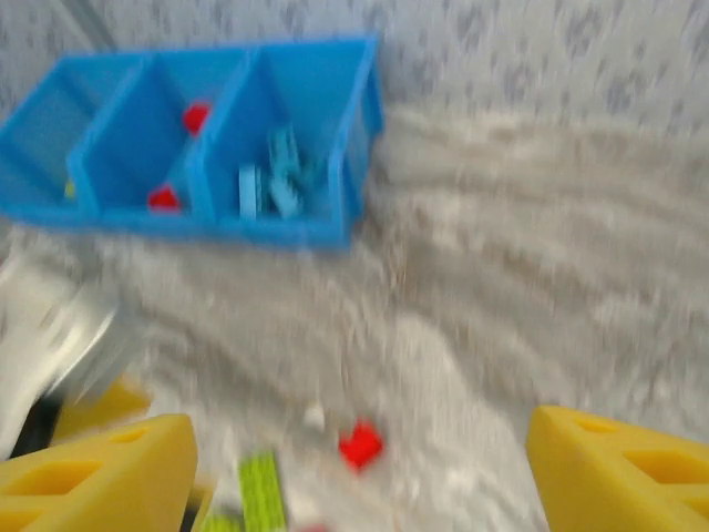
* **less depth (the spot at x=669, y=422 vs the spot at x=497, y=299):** the spot at x=669, y=422
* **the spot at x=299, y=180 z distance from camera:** 50.8 centimetres
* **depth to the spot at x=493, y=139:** 52.3 centimetres
